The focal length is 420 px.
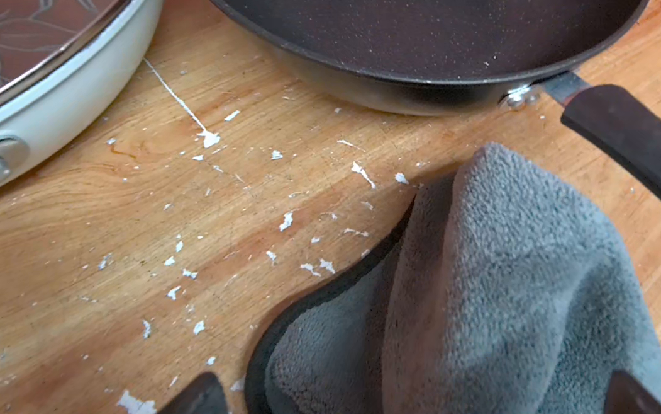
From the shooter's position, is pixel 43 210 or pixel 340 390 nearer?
pixel 340 390

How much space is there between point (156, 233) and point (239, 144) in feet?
0.219

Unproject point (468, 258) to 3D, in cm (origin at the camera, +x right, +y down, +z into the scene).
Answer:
(4.4, 1.5, 13.0)

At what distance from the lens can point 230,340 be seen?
230 mm

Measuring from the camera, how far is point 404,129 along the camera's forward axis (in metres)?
0.280

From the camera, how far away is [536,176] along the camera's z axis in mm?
122

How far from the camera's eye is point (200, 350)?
23.0 centimetres

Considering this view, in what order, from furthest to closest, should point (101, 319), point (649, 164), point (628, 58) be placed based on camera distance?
point (628, 58) > point (101, 319) > point (649, 164)

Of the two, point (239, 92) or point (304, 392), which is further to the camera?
point (239, 92)

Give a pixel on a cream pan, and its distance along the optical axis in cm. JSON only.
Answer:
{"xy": [82, 97], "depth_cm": 22.5}

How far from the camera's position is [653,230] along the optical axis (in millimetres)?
233

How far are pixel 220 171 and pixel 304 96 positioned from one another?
74 millimetres

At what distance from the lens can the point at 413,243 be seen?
0.688ft

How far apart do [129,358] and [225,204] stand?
8.2 cm

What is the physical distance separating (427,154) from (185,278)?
15.4cm

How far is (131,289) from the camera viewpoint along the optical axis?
0.807 ft

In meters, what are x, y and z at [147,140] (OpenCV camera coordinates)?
(-0.111, -0.041, 0.289)

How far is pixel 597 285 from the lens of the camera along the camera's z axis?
0.407 ft
